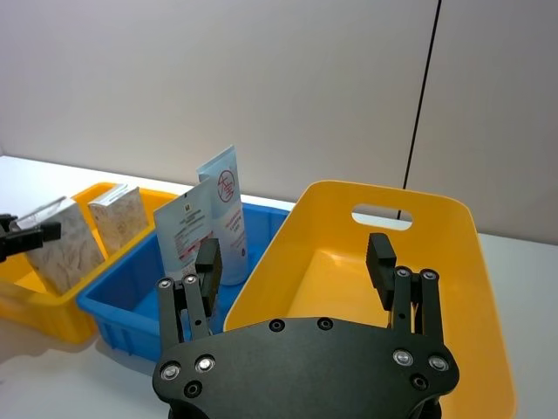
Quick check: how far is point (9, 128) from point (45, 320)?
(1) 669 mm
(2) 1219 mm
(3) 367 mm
1
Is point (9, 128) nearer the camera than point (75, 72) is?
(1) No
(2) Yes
1
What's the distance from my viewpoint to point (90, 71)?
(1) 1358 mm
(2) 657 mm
2
